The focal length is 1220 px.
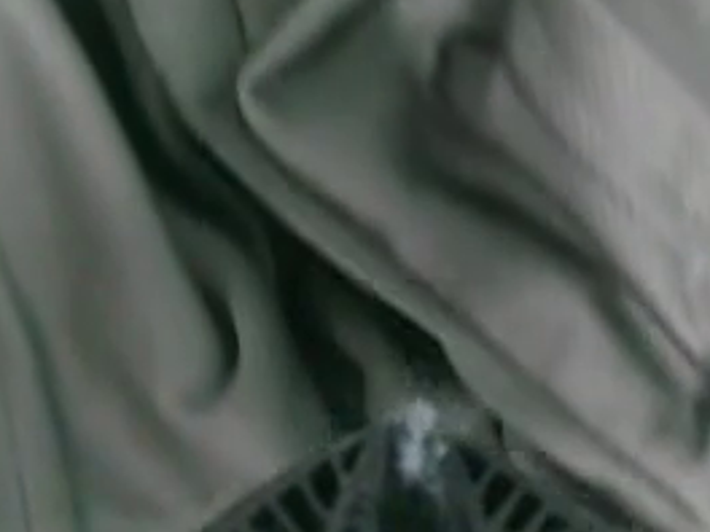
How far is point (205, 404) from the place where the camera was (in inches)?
6.26

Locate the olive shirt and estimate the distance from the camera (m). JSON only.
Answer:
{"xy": [496, 76], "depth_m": 0.153}

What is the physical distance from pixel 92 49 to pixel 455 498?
0.090 metres

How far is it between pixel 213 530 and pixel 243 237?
0.062m

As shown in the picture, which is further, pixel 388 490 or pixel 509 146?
pixel 509 146

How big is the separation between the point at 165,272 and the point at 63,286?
13mm

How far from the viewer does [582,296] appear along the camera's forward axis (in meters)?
0.150

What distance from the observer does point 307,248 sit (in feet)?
0.542

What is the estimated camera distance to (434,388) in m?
0.160

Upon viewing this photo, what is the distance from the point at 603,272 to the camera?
5.85 inches

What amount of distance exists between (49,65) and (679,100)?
0.079 metres

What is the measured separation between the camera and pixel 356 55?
0.159m

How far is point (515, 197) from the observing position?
0.152m

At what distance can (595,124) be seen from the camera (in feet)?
0.484

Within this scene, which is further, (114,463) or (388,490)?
(114,463)

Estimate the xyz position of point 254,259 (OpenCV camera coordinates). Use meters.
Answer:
(-0.013, -0.001, 0.167)

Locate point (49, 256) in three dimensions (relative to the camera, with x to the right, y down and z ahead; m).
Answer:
(-0.038, -0.001, 0.161)
